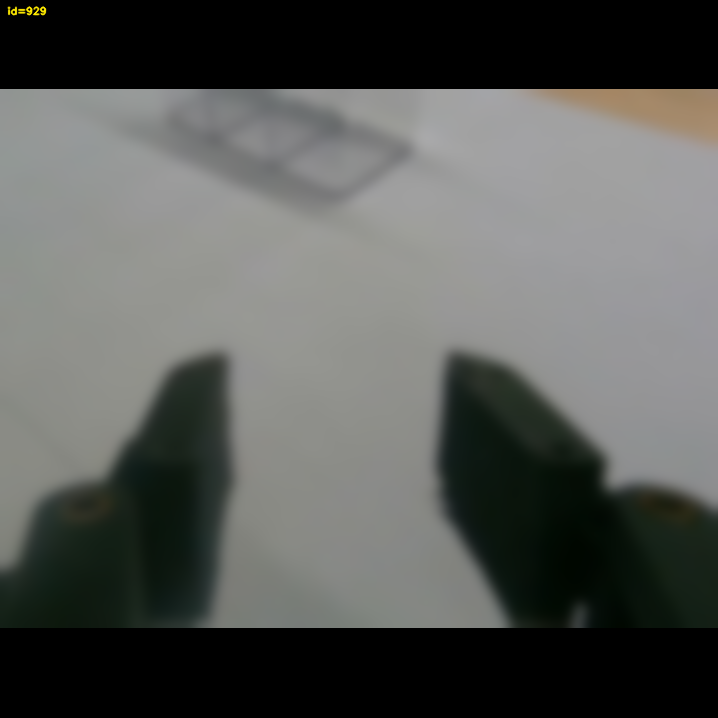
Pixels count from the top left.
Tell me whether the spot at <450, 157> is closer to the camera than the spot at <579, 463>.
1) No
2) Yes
1
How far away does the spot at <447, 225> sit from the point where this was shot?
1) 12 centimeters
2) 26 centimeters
2
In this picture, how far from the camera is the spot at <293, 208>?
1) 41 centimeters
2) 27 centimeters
2
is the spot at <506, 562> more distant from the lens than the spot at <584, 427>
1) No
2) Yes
1
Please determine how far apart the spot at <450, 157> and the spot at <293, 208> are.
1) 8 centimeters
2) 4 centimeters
1
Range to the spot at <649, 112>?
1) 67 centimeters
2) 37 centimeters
2
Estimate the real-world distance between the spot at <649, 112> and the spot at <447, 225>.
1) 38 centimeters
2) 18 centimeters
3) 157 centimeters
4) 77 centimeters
2
